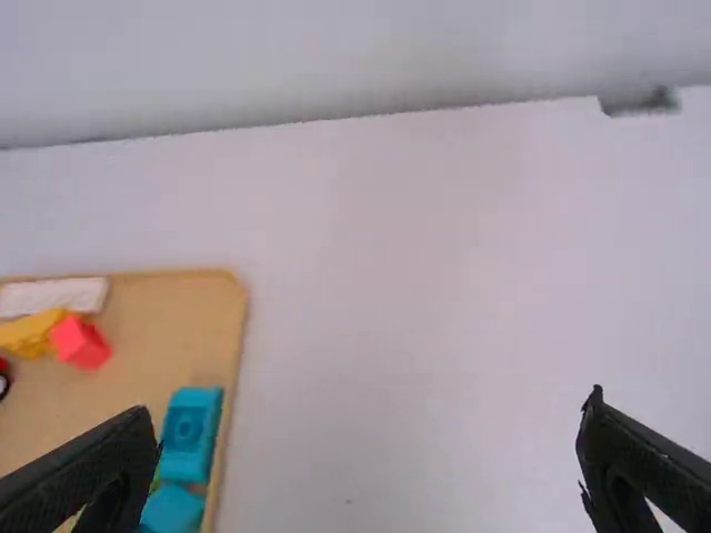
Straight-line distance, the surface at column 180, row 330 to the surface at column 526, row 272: 28.0cm.
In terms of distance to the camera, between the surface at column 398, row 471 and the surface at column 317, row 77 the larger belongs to the surface at column 317, row 77.
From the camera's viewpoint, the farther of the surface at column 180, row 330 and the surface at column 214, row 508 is the surface at column 180, row 330.
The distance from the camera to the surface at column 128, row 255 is 40.1cm.
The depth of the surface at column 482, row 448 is 28.3cm.
